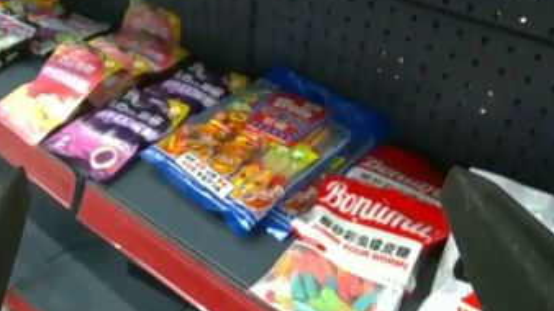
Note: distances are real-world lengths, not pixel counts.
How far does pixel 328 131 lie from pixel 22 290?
2.186 ft

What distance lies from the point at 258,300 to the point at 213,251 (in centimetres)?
6.9

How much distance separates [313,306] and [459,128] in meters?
0.274

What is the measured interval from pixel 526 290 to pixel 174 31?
763mm

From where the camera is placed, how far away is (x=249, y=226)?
51.8 centimetres

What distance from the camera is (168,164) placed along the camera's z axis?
1.871 feet

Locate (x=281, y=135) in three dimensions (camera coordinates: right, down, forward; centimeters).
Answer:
(0.4, -2.1, 61.2)

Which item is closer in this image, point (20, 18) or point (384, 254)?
point (384, 254)

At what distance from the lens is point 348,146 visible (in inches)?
24.58

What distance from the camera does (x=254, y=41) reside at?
2.419 ft

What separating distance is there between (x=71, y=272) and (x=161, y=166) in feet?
1.676

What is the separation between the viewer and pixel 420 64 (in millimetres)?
617

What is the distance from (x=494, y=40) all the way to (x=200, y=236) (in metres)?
0.337

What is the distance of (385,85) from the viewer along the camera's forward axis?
0.653 metres

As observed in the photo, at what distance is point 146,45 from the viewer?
0.790 m

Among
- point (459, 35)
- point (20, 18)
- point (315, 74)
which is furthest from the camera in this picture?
point (20, 18)

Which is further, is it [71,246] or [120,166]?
[71,246]

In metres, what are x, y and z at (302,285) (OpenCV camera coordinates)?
(0.023, 0.117, 0.485)

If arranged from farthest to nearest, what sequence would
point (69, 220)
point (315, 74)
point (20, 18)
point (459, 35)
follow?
point (69, 220)
point (20, 18)
point (315, 74)
point (459, 35)

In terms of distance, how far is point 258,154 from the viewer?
1.921 feet

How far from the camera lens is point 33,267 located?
96.5 cm

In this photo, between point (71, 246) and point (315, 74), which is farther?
point (71, 246)

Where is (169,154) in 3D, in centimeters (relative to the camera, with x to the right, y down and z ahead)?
(-11.4, 0.0, 57.7)
